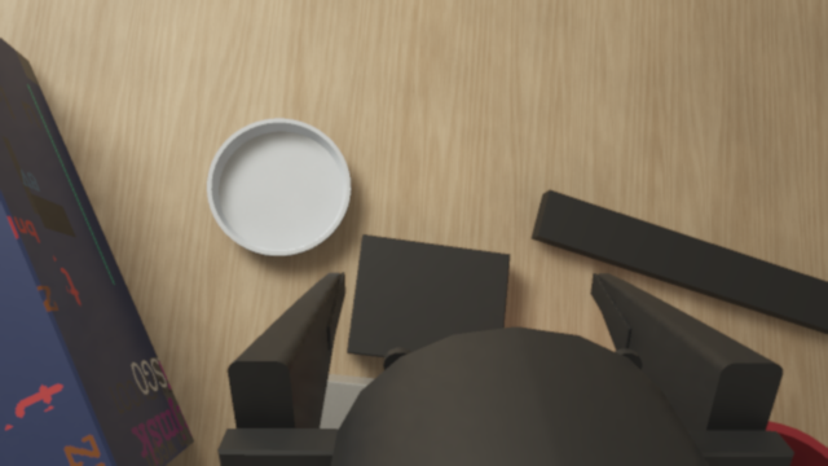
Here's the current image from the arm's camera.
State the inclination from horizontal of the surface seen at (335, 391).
0°
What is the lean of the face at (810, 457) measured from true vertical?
0°
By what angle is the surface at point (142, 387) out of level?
90°
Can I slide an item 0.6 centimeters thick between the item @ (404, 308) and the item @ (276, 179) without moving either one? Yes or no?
Yes
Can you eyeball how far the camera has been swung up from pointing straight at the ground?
12°
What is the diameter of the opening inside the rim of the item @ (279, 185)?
5.4 centimeters
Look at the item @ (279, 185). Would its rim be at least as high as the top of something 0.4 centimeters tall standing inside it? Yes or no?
Yes
